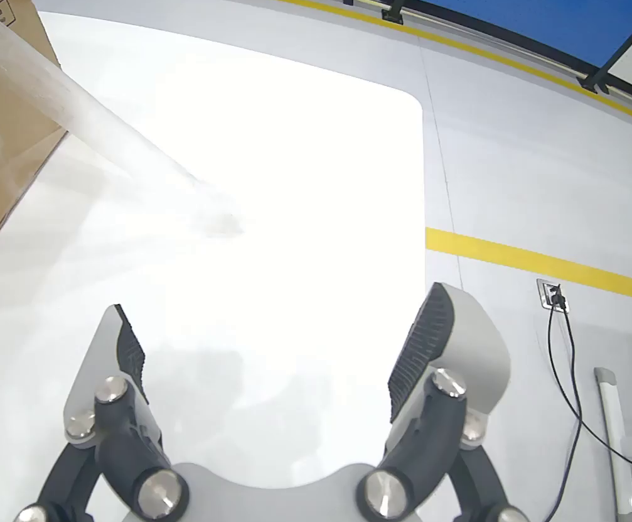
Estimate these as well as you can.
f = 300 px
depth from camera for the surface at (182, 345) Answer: 214 mm.
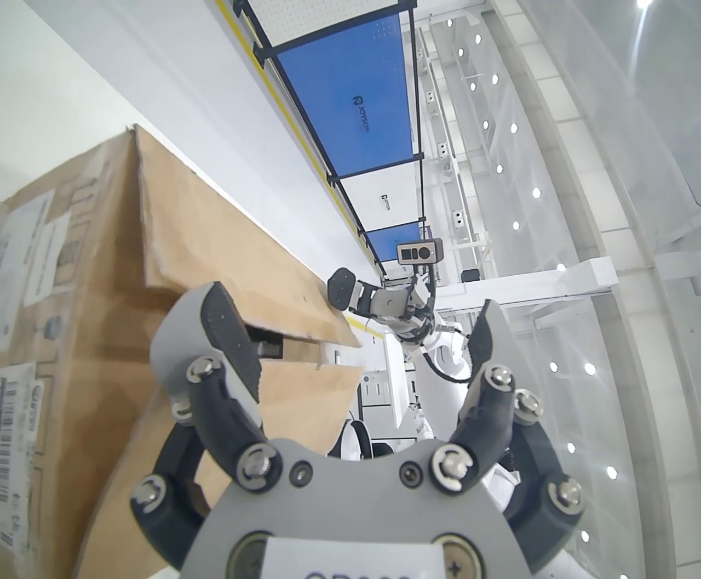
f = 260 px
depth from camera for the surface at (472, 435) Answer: 66 mm.
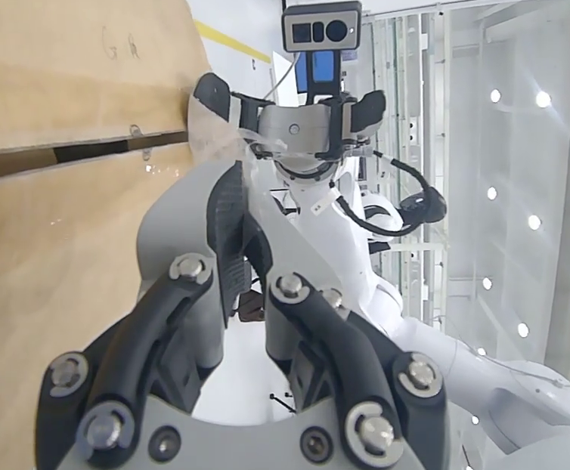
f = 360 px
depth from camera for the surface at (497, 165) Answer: 5816 mm.
